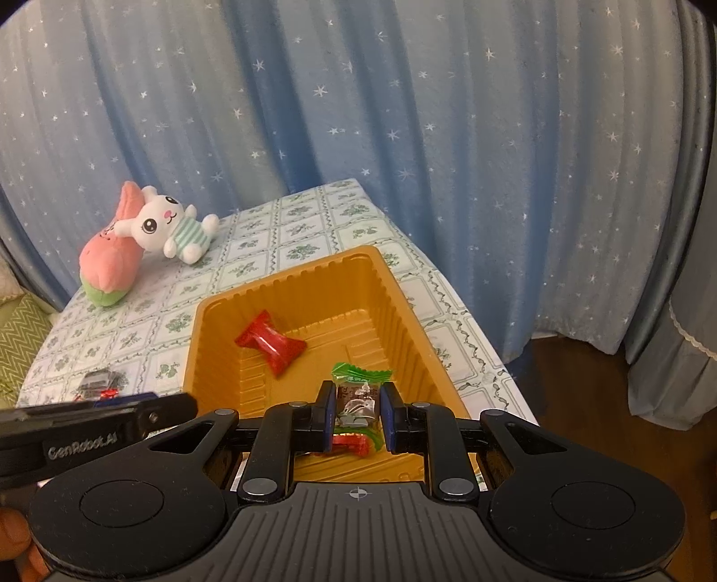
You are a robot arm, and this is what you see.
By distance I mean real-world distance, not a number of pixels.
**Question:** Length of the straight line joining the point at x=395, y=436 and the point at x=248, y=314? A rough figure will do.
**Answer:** 0.31 m.

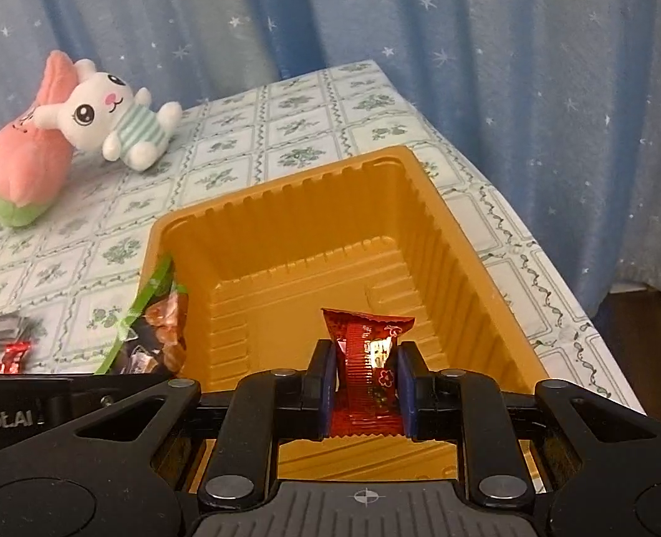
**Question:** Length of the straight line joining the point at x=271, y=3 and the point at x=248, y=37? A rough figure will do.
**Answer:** 0.09 m.

